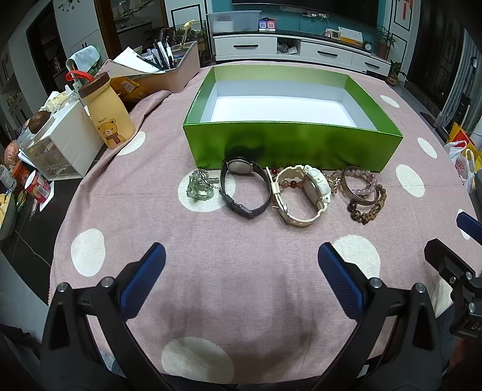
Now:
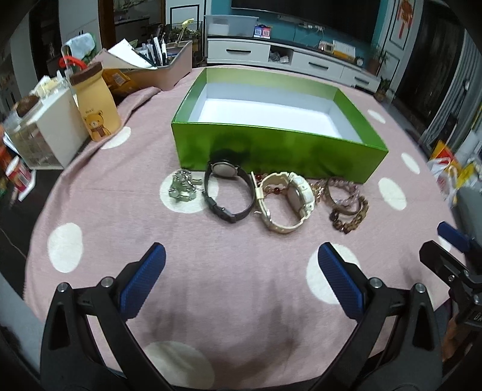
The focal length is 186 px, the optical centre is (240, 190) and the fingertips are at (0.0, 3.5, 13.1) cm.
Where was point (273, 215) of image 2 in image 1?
[291, 208]
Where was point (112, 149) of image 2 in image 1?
[128, 155]
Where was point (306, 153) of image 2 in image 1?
[320, 144]
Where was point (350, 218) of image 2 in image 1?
[368, 208]
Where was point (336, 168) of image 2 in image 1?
[352, 157]
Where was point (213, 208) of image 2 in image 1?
[231, 206]
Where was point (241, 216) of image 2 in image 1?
[258, 211]
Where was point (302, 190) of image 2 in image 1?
[318, 182]
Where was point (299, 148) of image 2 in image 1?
[314, 139]
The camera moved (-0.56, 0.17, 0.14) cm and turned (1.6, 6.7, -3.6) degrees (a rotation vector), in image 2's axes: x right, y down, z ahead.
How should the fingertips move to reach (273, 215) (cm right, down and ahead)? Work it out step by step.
Same point in image 1: (291, 208)
Lens distortion: small
Corrected for the turn = (291, 208) rotated by (-1.6, -6.7, 3.6) degrees = (267, 215)
Shift in x = 267 − 273 = -6 px, too small to triangulate
Depth ≈ 20.5 cm
Right of the camera = (x − centre x) × depth / focal length = (273 − 240) × 20.5 / 186 = 3.6 cm
Down from the camera = (y − centre y) × depth / focal length = (215 − 190) × 20.5 / 186 = 2.8 cm
Offset = (right, down, depth) − fingertips = (3.6, 2.8, 20.5) − (0.0, 3.5, 13.1) = (3.6, -0.7, 7.4) cm
Between the fingers? no
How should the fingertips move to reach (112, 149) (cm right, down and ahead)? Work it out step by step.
Same point in image 1: (128, 155)
Lens distortion: too large to triangulate
Depth ≈ 24.6 cm
Right of the camera ≈ -21.2 cm
Down from the camera ≈ -6.7 cm
Offset = (right, down, depth) − fingertips = (-21.2, -6.7, 24.6) − (0.0, 3.5, 13.1) = (-21.2, -10.2, 11.5) cm
Between the fingers? no
